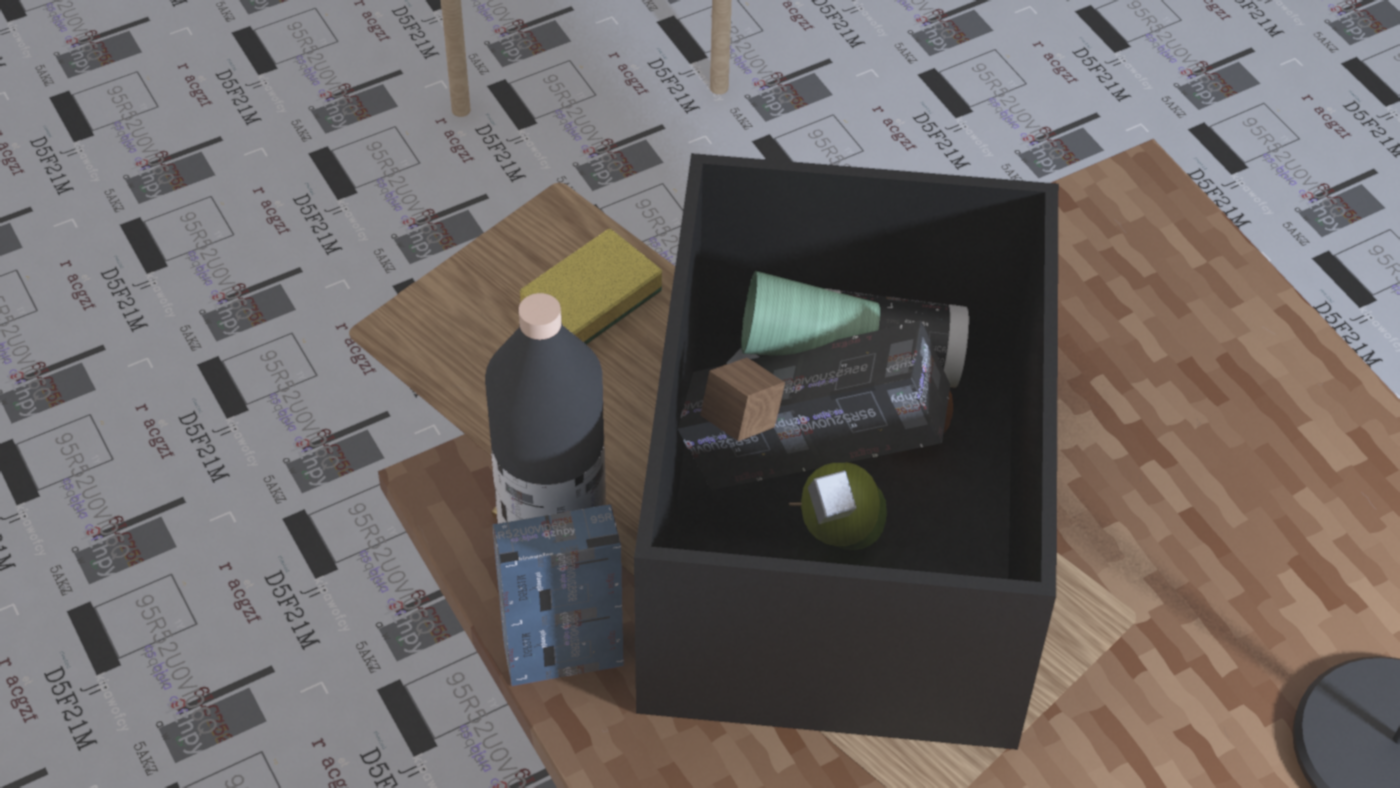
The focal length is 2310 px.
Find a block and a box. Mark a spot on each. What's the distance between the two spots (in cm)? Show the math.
Block: pixel (742, 399), depth ≈ 176.7 cm
Box: pixel (830, 408), depth ≈ 179.7 cm
Difference in the image plane ≈ 6.9 cm
Depth difference = 179.7 - 176.7 = 3.0 cm
Distance = √(difference in the image plane² + depth difference²) = √(6.9² + 3.0²) = 7.5 cm
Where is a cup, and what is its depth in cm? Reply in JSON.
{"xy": [800, 316], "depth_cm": 183.4}
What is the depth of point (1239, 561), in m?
1.915
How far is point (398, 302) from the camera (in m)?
2.072
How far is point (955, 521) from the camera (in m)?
1.931
